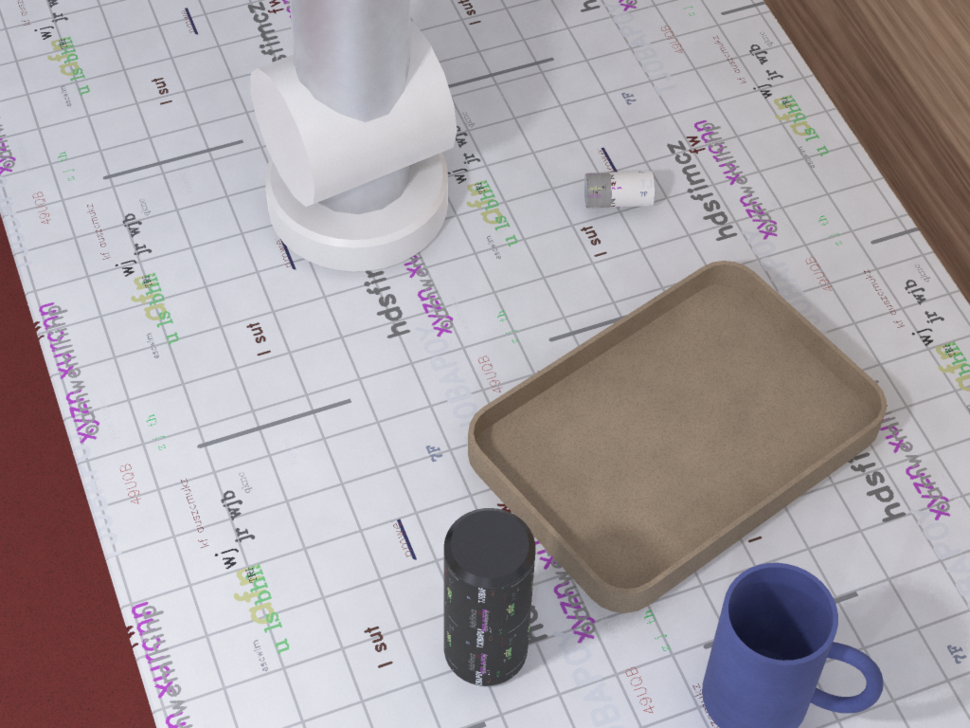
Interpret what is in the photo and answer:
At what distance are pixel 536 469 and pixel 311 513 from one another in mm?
154

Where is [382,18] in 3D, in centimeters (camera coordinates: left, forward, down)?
(6.6, 117.0, -22.1)

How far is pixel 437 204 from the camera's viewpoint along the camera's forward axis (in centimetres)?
133.4

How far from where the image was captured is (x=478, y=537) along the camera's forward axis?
105.4 cm

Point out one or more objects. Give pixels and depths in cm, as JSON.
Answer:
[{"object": "mug", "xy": [782, 630], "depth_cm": 113.3}, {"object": "can", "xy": [487, 595], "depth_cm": 104.6}]

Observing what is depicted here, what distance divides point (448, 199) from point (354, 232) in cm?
9.8

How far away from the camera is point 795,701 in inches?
42.72

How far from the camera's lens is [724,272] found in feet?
4.337

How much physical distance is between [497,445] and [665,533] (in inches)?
5.10

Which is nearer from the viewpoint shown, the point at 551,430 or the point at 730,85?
the point at 551,430

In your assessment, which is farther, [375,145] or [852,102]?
[852,102]

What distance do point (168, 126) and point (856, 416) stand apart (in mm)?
569

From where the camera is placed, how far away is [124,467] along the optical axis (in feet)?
4.052

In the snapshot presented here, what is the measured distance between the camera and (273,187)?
1338 millimetres

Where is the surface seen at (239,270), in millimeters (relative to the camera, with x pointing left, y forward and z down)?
(179, 1336, -68)

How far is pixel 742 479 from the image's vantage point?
1235 millimetres

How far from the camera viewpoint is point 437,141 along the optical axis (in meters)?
1.283

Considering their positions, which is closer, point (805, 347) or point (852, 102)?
point (805, 347)
